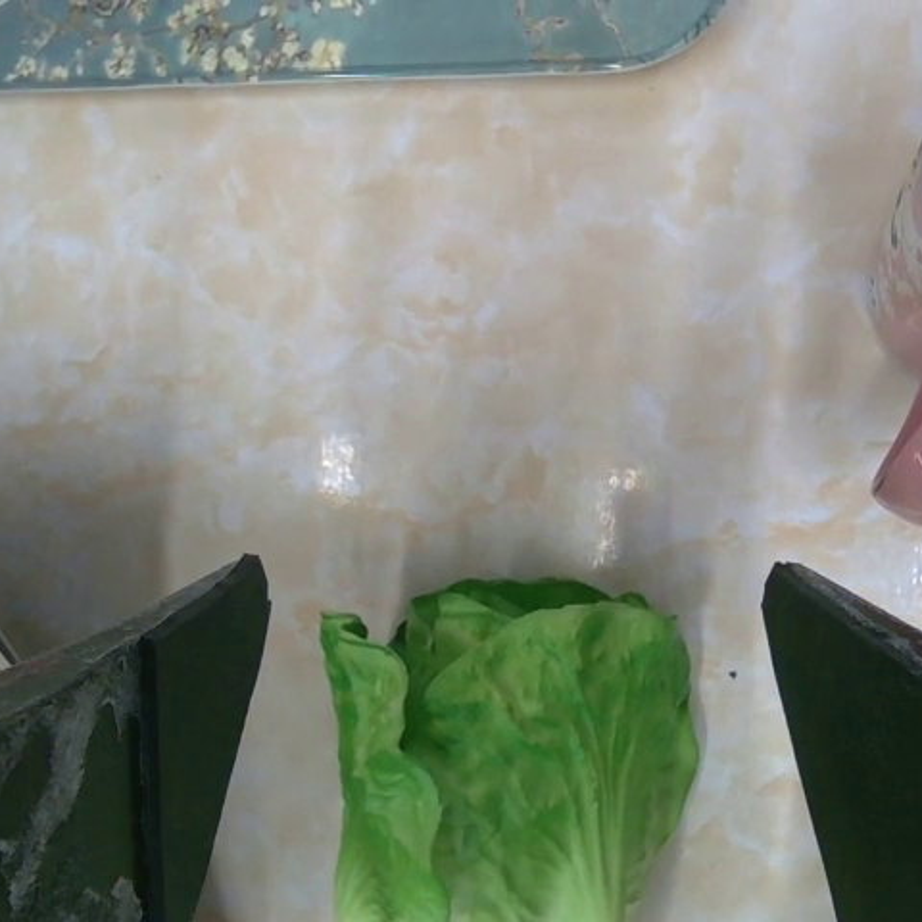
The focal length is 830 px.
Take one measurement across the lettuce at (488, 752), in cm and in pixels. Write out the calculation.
True span ~ 12.3 cm
Edges: (341, 756), (696, 748)
Apparent span = sqrt((696 - 341)**2 + (756 - 748)**2) = 355 px
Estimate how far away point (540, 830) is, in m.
0.241
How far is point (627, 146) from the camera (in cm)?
31.2
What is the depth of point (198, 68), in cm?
35.6
